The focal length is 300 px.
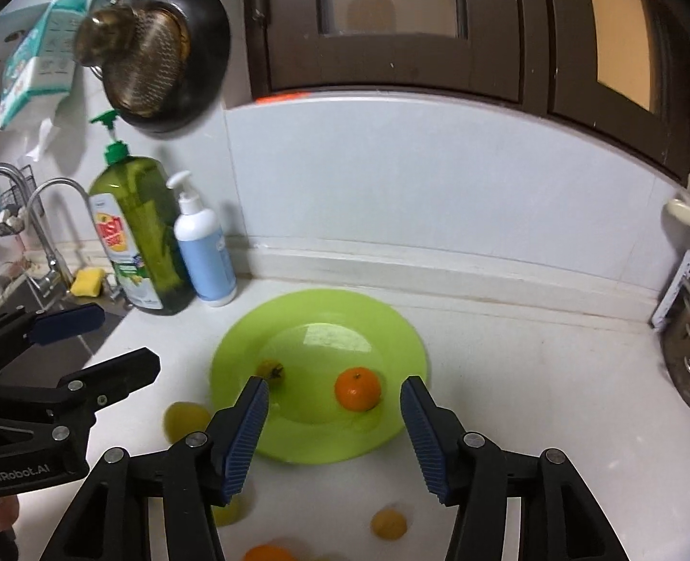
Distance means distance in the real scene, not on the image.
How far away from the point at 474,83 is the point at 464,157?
0.385 ft

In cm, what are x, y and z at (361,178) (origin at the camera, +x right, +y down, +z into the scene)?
(2.0, -12.2, 33.7)

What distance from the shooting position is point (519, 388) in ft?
0.876

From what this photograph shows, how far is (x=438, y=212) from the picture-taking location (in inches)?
13.52

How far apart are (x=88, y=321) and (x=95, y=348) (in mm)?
297

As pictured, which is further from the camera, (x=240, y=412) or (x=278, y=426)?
(x=278, y=426)

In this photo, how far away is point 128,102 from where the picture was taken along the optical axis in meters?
0.258

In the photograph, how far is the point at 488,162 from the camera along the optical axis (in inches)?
11.48

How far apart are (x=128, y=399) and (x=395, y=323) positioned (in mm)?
327

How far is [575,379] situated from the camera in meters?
0.264

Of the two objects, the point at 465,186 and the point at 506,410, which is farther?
the point at 465,186

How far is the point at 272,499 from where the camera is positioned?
0.617 ft

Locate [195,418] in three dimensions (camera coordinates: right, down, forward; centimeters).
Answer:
(-12.6, 11.5, 20.7)

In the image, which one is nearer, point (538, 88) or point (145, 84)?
point (145, 84)

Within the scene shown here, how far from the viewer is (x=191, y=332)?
13.61 inches

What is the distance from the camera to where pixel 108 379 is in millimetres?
89

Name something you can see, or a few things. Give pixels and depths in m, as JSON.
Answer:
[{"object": "lime-green plate", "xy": [330, 317], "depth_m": 0.351}, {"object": "small yellow-green fruit", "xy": [271, 371], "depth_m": 0.264}]

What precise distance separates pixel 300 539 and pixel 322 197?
362 millimetres
